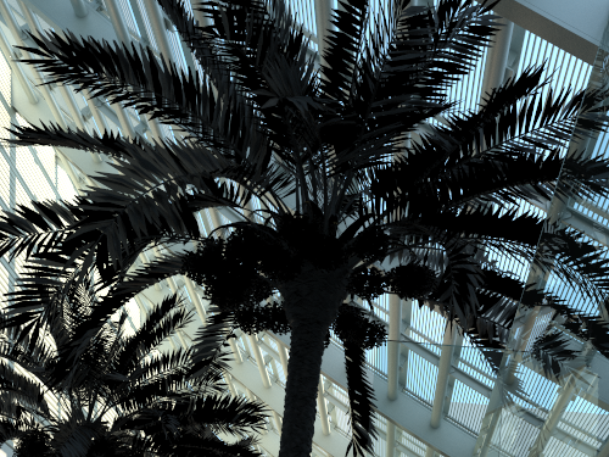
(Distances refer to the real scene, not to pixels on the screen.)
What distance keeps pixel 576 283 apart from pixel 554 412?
1.13 ft

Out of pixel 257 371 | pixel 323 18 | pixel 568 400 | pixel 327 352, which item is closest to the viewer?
pixel 568 400

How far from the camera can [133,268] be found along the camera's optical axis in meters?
28.0

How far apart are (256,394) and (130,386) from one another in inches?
458

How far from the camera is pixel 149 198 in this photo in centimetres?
662

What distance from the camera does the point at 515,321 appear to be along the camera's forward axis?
378cm

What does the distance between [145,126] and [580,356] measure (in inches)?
681

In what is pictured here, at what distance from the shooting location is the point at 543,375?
2823mm

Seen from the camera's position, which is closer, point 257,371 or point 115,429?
point 115,429

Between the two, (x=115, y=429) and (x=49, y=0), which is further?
(x=49, y=0)

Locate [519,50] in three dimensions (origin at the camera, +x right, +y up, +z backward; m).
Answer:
(1.96, 1.59, -10.00)

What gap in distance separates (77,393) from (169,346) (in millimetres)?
20780

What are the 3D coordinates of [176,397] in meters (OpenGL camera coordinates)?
(-1.59, -2.08, -13.16)

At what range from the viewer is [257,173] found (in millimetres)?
7252

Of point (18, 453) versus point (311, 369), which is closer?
point (311, 369)

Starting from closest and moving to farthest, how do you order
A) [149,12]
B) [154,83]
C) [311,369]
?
[154,83] < [311,369] < [149,12]

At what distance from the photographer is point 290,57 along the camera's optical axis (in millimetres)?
7149

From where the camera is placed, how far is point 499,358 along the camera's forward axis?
4.09 m

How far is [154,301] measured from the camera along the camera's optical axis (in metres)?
27.6

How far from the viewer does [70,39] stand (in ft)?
26.5

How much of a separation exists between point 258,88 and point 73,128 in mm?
16085

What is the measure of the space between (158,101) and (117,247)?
1351 mm

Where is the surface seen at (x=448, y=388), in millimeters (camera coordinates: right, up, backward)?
(554, -608, -4050)
